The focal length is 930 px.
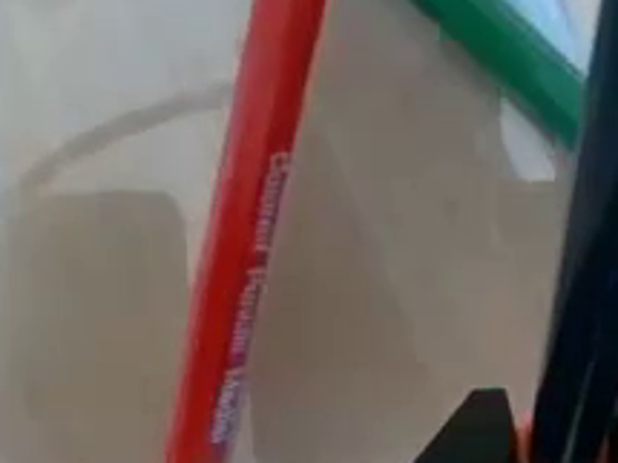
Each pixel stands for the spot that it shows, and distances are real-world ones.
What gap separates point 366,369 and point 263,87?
0.123ft

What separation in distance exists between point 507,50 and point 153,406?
62mm

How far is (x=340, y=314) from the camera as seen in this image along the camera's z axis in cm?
11.8

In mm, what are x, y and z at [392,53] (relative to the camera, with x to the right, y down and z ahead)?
(10, -21, 113)

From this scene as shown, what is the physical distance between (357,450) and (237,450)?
15 mm

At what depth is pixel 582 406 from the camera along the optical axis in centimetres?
7.9

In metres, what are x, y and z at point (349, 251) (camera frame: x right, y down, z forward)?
(0.005, 0.003, 0.117)

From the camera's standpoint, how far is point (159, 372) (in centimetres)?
12.1

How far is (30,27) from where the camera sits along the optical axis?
11.5cm

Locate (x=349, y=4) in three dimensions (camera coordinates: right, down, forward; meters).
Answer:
(0.005, -0.026, 0.112)

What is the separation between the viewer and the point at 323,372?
12.0 cm

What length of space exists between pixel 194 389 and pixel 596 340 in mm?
56

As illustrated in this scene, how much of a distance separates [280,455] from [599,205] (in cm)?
6.9

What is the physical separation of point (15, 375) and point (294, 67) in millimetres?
52

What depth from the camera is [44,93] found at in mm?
117

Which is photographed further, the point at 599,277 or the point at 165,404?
the point at 165,404

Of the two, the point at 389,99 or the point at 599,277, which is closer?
the point at 599,277

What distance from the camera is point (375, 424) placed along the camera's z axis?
120mm

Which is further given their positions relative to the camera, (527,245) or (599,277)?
(527,245)

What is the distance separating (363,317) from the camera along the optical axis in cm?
11.8

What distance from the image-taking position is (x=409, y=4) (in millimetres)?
111
